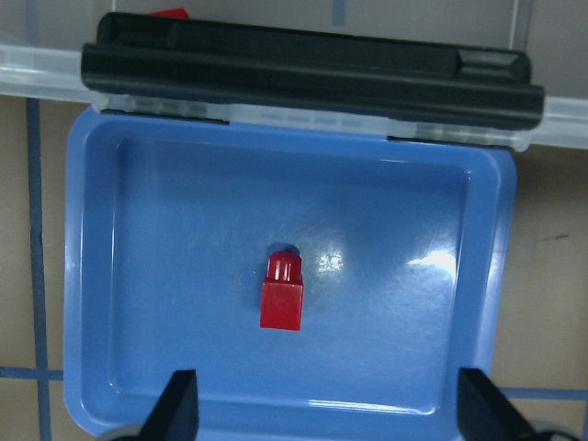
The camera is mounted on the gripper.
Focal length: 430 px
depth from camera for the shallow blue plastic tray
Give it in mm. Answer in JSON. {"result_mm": 361}
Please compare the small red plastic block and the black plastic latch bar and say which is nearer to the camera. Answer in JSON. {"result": "black plastic latch bar"}
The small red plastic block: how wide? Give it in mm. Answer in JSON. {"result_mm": 31}
